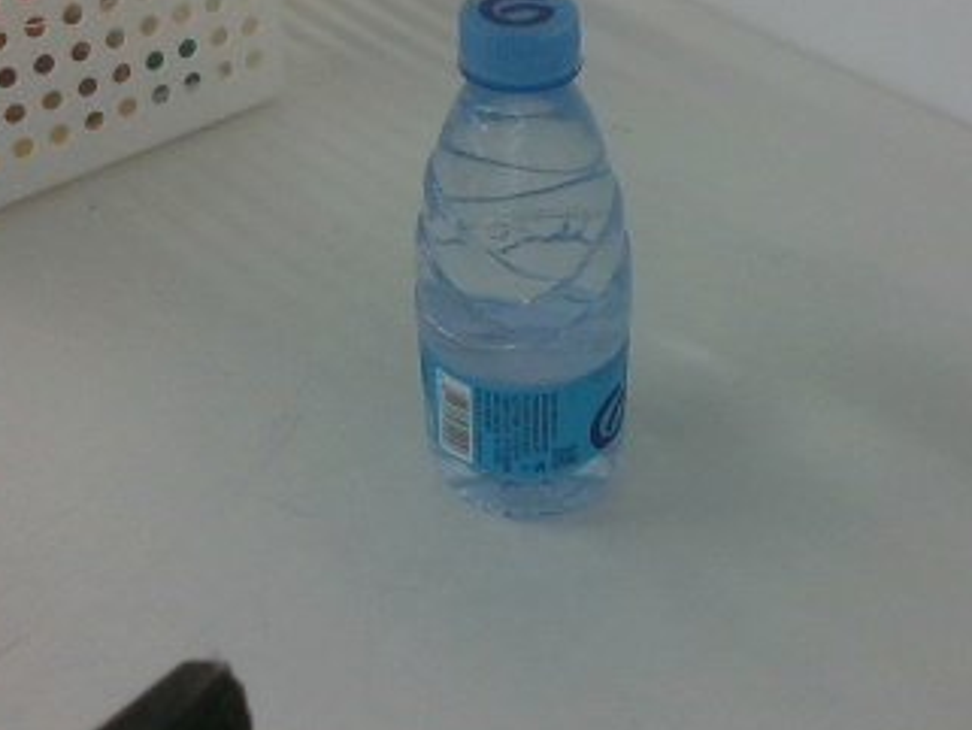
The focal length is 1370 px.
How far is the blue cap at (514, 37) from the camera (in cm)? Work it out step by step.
Real size ≈ 2.9 cm
Endpoints: (461, 37), (579, 37)
Apparent size = 579 - 461 = 118 px
Depth = focal length * real size / apparent size = 1370 * 2.9 / 118 = 33.7 cm
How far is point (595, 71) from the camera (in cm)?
66.6
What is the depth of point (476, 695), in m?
0.40
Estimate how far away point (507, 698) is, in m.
0.40
